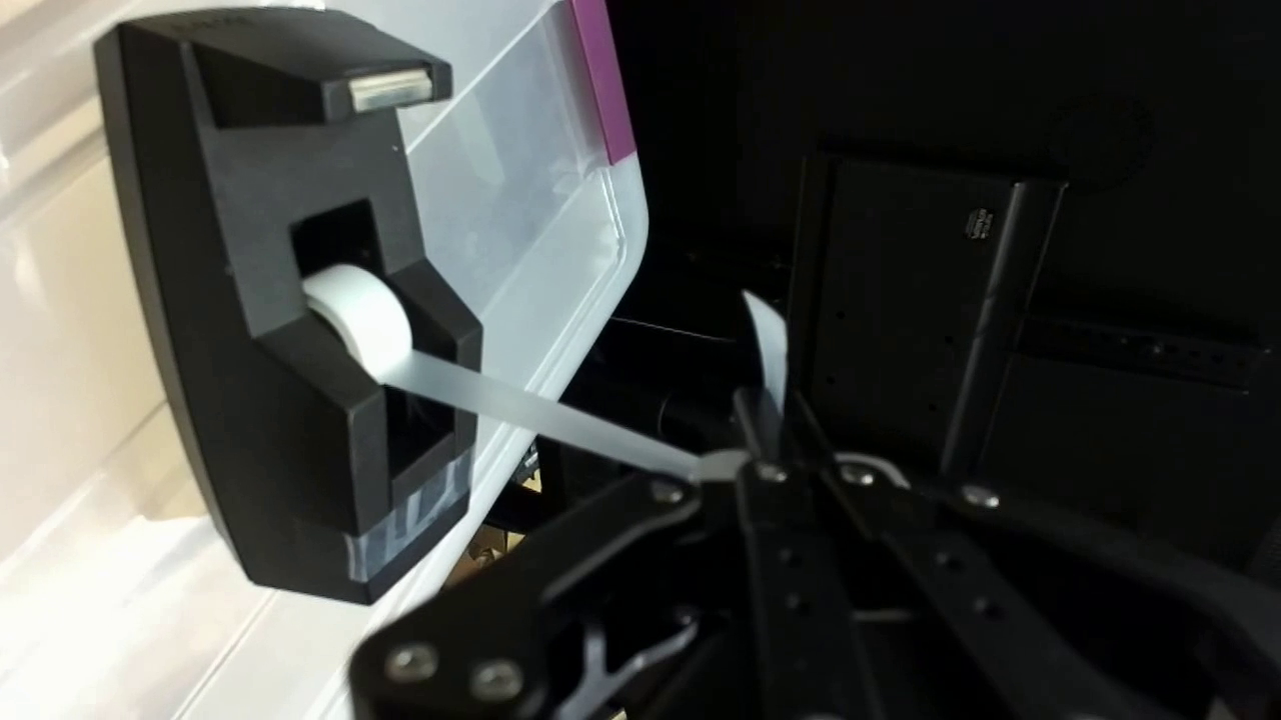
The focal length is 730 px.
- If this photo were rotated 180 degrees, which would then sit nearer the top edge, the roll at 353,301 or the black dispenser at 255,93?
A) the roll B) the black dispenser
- A) the roll
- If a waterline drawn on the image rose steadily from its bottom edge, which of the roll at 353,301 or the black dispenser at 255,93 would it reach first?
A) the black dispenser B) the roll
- B) the roll
